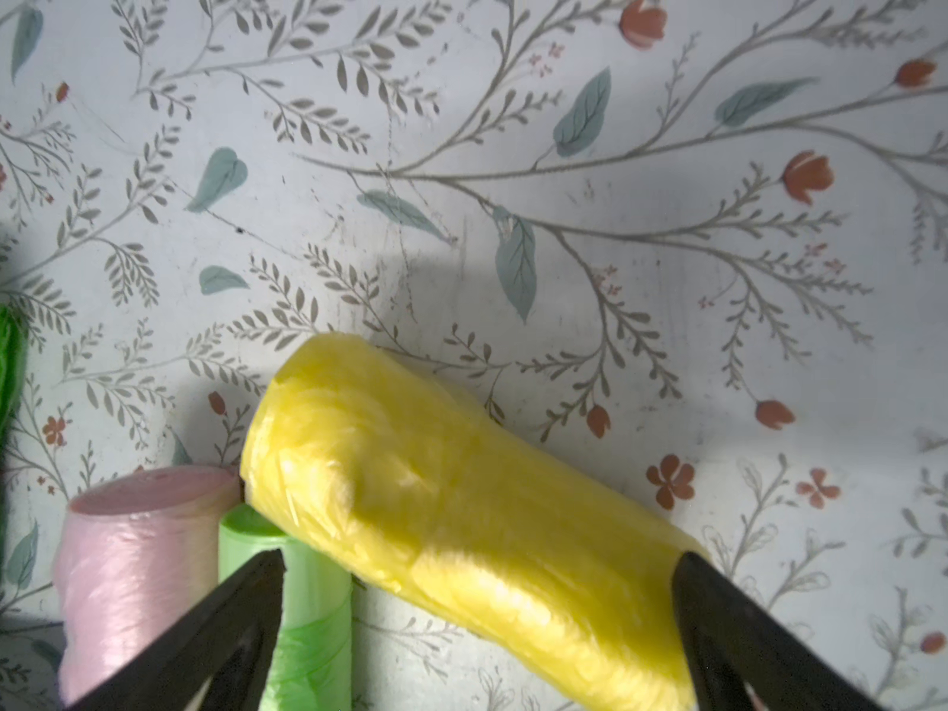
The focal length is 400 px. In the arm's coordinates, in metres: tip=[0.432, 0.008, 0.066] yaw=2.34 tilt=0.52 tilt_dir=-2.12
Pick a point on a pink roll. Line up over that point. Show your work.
Pink roll: at (132, 555)
Spot straight below the gripper: (487, 562)
Gap right in the image ~ -0.109 m
Gap up in the image ~ -0.007 m
Image right, in the arm's axes = (cos(yaw), sin(yaw)) = (cos(2.34), sin(2.34)) = (-0.696, 0.718)
Image up, in the arm's axes = (-sin(yaw), cos(yaw)) = (-0.718, -0.696)
Move = gap right * image right + gap up * image up = -0.109 * (-0.696, 0.718) + (-0.007) * (-0.718, -0.696) = (0.081, -0.073) m
New position = tip + move = (0.432, 0.008) + (0.081, -0.073) = (0.513, -0.065) m
Distance to move = sqrt(0.081**2 + (-0.073)**2) = 0.109 m
Lined up to begin with (within 0.02 m)? 0.109 >= 0.02, so no
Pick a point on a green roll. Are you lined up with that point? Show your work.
Green roll: at (304, 591)
Spot straight below the gripper: (487, 562)
Gap right in the image ~ -0.059 m
Gap up in the image ~ -0.018 m
Image right, in the arm's axes = (cos(yaw), sin(yaw)) = (cos(2.34), sin(2.34)) = (-0.696, 0.718)
Image up, in the arm's axes = (-sin(yaw), cos(yaw)) = (-0.718, -0.696)
Move = gap right * image right + gap up * image up = -0.059 * (-0.696, 0.718) + (-0.018) * (-0.718, -0.696) = (0.054, -0.030) m
New position = tip + move = (0.432, 0.008) + (0.054, -0.030) = (0.486, -0.022) m
Distance to move = sqrt(0.054**2 + (-0.030)**2) = 0.062 m
Lined up (within 0.02 m)? 0.062 >= 0.02, so no
